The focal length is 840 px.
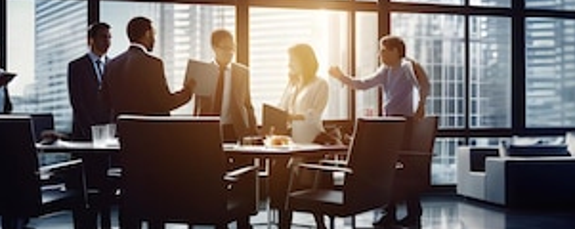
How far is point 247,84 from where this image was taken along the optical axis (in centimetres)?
588

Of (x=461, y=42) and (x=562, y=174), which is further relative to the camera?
(x=461, y=42)

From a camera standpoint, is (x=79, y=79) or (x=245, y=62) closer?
(x=79, y=79)

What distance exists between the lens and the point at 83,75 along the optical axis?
586cm

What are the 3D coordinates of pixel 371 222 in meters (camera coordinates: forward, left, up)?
(7.17, -0.71, -0.91)

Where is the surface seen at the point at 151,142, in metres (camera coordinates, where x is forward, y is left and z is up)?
(4.04, 0.65, -0.13)

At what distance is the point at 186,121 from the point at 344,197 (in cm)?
101

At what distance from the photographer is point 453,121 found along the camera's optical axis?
32.0 ft

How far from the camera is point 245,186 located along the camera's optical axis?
14.7 feet

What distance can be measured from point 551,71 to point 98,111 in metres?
6.31

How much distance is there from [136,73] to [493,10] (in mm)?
5898

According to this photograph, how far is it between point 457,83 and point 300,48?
4162 mm

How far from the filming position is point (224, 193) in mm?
4064

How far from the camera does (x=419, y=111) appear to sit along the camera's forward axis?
6564 mm

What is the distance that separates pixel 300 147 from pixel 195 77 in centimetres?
81

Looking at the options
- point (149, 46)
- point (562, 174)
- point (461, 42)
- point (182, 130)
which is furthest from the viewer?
point (461, 42)

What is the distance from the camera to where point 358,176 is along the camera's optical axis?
4473 mm

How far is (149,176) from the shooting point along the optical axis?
13.5 ft

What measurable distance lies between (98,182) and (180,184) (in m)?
1.84

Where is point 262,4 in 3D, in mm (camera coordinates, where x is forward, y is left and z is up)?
(9004, 268, 1180)

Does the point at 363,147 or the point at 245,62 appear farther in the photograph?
the point at 245,62

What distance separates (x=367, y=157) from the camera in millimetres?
4505

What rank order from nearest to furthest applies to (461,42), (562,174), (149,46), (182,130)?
(182,130) → (149,46) → (562,174) → (461,42)
